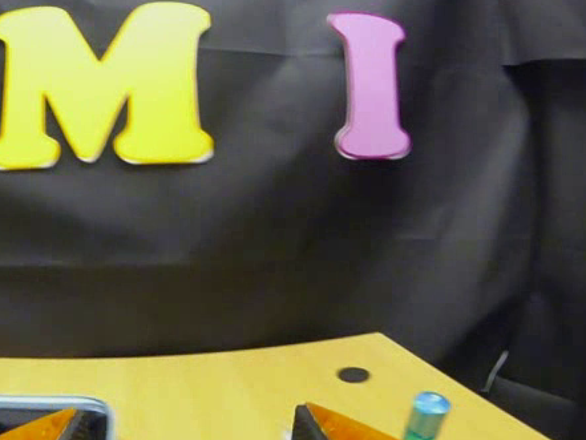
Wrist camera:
1. Is the surface at (69, 212) in front of the surface at (428, 93), as seen from the camera? Format: JSON
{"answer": true}
2. Is the surface at (480, 383) in front of the surface at (239, 8), as seen from the camera? Format: JSON
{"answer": false}
3. How far is the surface at (69, 212) from the surface at (428, 93), in inches? Format: JSON
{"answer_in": 26.6}
4. Measure the straight-line distance from the surface at (89, 36) to the surface at (32, 21). Give it in inches. Format: JSON
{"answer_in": 4.1}
5. Please report the distance between the lens and the surface at (32, 21). Give it in inches. Format: JSON
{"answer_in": 20.0}
6. Compute the norm of the vector from the surface at (239, 8) to the surface at (480, 383). Give it in inches. Format: JSON
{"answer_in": 38.9}
